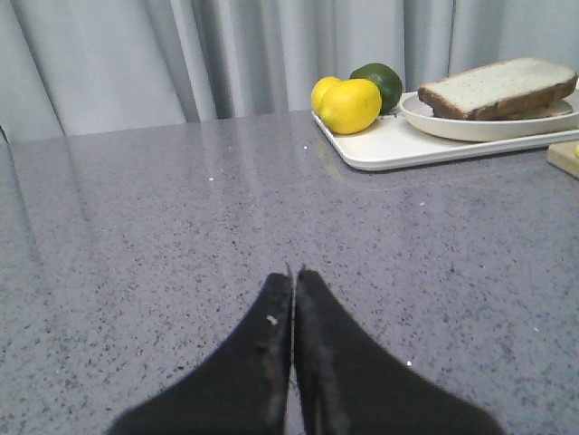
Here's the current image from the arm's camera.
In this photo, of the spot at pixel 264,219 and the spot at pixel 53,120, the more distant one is the spot at pixel 53,120.
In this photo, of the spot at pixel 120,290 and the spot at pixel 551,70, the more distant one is the spot at pixel 551,70.
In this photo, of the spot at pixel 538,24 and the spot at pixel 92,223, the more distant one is the spot at pixel 538,24.
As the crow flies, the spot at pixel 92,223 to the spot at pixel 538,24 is 72.2 cm.
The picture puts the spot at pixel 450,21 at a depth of 67.5 cm.
